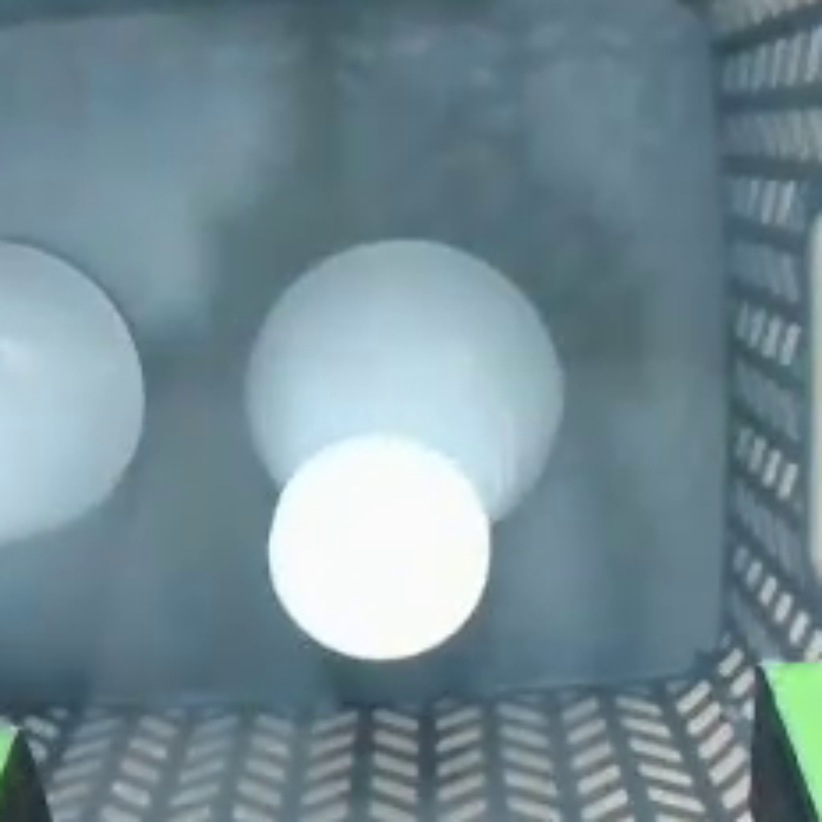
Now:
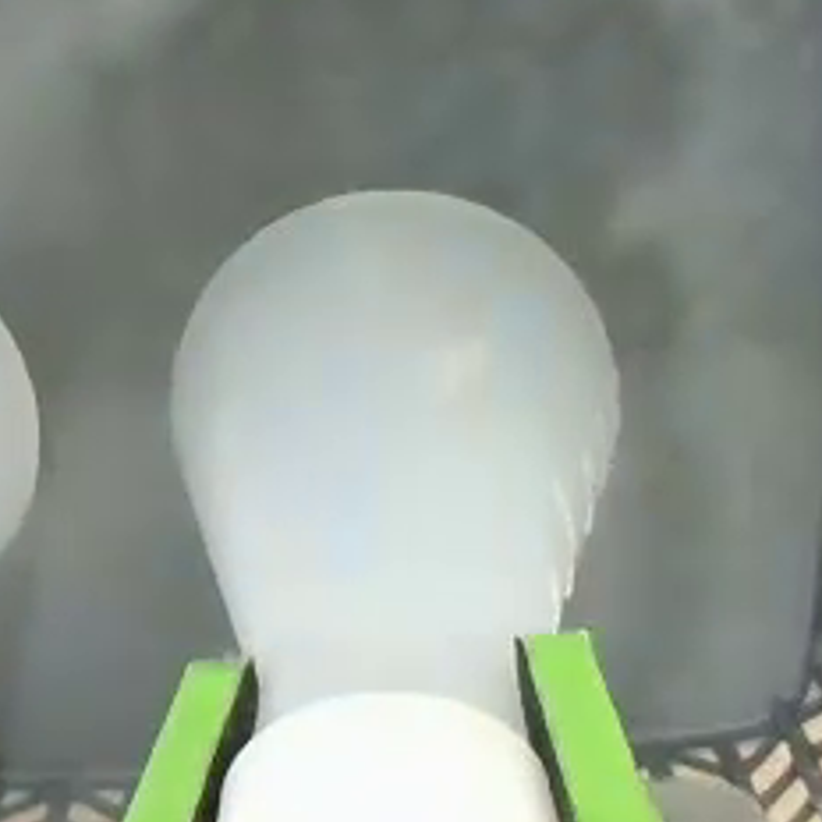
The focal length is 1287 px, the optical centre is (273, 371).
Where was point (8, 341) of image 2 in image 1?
[125, 341]
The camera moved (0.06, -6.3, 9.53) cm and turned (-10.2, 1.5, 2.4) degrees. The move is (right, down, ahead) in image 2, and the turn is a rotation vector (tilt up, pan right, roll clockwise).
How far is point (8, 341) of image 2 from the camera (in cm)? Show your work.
In image 1: (125, 341)
Lens distortion: small
With the camera's turn undone = (125, 341) rotated by (10.2, -1.5, -2.4) degrees = (81, 115)
Shift in y = 115 - 341 = -226 px
Pixels from centre = 115 - 371 = -256 px
Depth = (focal length × move down - pixels from centre × move ahead) / shift = (1287 × (-6.3) - (-256) × 9.53) / (-226) = (-8108.1 - (-2439.68)) / (-226) = -5668.42 / (-226) = 25.1 cm
